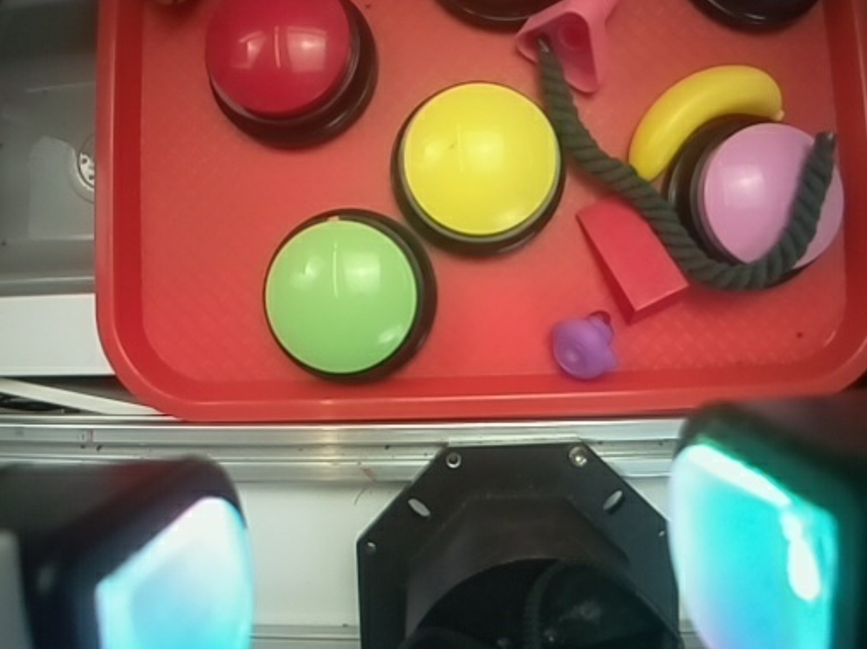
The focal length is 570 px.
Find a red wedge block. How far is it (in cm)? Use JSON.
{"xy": [627, 257], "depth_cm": 27.8}
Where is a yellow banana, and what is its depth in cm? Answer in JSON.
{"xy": [699, 112], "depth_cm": 27.0}
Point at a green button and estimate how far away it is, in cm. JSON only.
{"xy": [348, 293], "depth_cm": 25.7}
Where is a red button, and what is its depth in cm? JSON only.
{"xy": [280, 45], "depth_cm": 25.6}
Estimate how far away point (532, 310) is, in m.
0.29
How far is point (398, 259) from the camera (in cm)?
25.9
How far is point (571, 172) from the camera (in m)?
0.29
